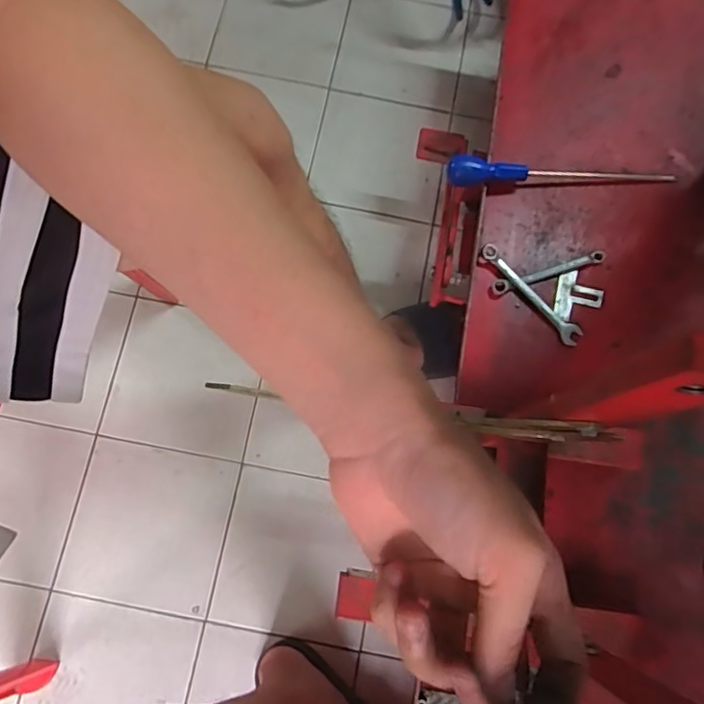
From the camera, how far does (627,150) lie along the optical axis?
0.676 m

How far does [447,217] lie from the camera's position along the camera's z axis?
69.5cm

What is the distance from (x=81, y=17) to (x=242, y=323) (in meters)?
0.140

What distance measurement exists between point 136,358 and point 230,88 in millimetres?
560

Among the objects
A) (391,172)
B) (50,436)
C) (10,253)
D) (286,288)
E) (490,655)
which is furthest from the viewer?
(391,172)

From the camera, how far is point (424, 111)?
2.921 feet

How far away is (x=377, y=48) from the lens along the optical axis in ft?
2.937

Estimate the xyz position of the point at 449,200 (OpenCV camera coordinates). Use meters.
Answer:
(0.118, -0.183, 0.691)

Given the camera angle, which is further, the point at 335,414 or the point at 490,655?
the point at 335,414

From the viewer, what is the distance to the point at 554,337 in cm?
62.5

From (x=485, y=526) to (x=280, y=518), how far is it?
0.598 metres

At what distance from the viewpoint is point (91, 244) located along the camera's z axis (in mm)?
319

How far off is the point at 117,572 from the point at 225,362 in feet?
0.994

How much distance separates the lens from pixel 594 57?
27.29 inches

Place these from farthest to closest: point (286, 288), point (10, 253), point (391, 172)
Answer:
point (391, 172) → point (10, 253) → point (286, 288)

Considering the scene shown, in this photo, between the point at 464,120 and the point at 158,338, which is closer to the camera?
the point at 158,338

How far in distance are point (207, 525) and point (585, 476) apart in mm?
469

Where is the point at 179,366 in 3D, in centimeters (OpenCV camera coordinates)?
(-24.2, 2.0, 79.9)

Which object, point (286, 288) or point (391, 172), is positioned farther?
point (391, 172)

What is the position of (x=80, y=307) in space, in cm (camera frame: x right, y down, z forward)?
(-17.1, -2.8, 36.0)

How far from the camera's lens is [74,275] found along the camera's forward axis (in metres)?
0.336

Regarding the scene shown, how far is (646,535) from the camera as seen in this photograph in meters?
0.570

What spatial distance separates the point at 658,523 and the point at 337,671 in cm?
41.3
